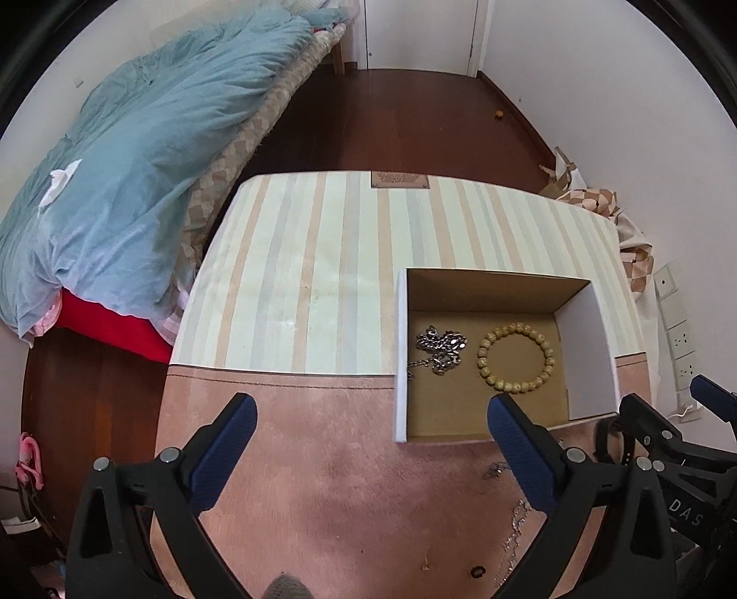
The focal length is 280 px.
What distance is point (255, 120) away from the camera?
455 millimetres

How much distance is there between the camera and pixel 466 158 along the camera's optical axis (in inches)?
40.90

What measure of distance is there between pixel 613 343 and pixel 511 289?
17.9 centimetres

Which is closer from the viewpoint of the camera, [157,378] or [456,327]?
[456,327]

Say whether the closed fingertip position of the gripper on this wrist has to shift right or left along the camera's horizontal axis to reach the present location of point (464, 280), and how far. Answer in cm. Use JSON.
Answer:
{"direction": "right", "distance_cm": 7.2}

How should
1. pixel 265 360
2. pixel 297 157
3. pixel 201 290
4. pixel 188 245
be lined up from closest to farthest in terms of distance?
pixel 265 360 → pixel 201 290 → pixel 188 245 → pixel 297 157

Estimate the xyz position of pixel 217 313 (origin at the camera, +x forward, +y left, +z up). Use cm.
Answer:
(26.7, 16.2, 0.0)

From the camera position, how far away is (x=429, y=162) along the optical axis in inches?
40.15

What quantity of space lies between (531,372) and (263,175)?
1.378 feet

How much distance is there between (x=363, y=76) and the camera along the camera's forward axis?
1490 mm

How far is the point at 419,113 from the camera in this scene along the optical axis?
1214 millimetres

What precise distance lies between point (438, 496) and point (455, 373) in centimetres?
11.0

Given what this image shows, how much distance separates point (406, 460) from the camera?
0.210 m

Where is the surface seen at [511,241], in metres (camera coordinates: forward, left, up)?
(0.297, -0.167, 0.084)

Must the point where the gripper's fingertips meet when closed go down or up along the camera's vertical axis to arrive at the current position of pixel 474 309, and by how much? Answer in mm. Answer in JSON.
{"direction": "up", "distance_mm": 38}

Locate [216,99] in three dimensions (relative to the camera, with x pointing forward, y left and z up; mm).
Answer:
(319, 259, 359)

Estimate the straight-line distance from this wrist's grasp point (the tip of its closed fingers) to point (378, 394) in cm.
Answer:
10.9

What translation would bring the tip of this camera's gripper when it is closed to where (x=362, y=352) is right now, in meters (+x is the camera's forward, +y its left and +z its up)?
(0.119, 0.007, 0.000)

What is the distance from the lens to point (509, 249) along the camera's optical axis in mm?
293

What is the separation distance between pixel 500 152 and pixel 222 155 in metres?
1.207

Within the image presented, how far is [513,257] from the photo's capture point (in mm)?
288

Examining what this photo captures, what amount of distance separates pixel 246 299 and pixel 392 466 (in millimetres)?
212

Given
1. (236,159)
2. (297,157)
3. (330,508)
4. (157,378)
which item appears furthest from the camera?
(297,157)

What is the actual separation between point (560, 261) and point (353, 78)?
2021mm

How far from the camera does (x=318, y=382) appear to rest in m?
0.239

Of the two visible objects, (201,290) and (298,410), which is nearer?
(298,410)

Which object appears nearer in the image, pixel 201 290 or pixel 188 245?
pixel 201 290
